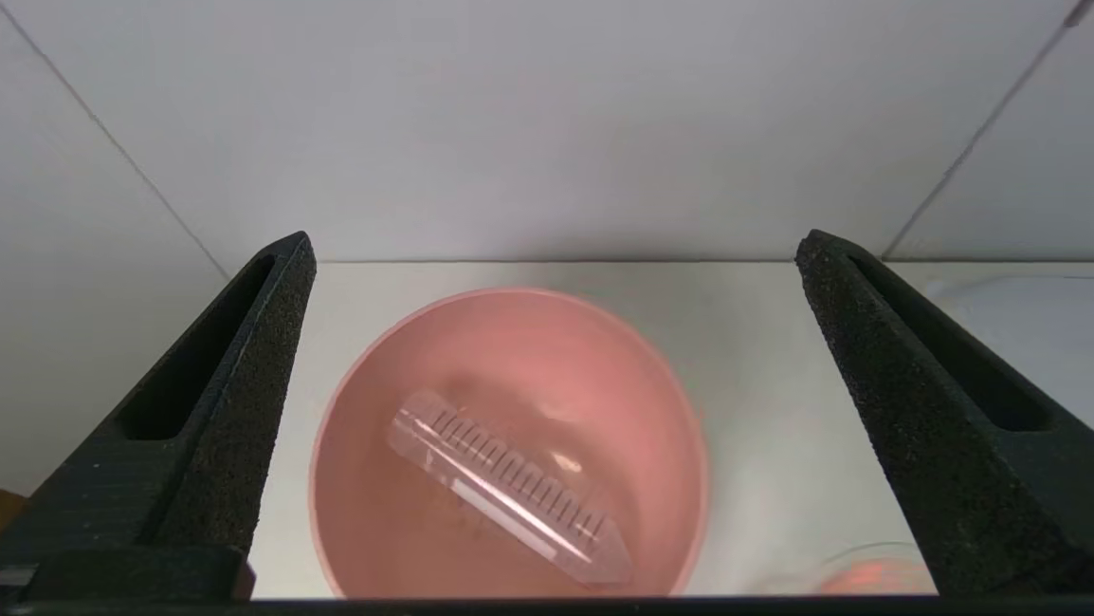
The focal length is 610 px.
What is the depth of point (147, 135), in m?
0.281
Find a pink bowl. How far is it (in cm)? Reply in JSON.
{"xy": [532, 358], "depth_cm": 29.4}
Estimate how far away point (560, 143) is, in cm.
28.8
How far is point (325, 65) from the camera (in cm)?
25.0
